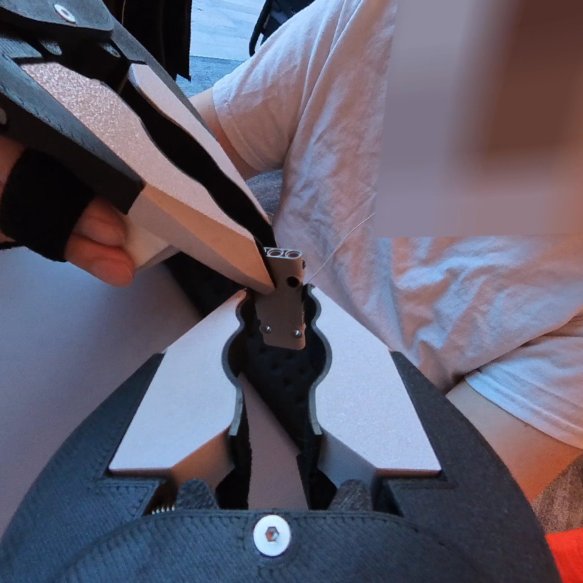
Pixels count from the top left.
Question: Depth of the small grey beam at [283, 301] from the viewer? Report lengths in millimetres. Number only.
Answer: 143

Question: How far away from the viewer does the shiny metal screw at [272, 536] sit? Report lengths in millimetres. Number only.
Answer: 49

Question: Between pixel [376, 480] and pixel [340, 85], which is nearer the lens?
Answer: pixel [376, 480]

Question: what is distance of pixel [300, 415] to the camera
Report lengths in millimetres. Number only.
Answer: 304

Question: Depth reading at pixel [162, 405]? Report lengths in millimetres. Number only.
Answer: 75

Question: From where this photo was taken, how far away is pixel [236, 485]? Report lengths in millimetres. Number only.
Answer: 260

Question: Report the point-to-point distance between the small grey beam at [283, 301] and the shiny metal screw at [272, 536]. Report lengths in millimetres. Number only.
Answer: 100

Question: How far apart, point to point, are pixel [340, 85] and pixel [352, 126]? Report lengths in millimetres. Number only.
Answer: 35

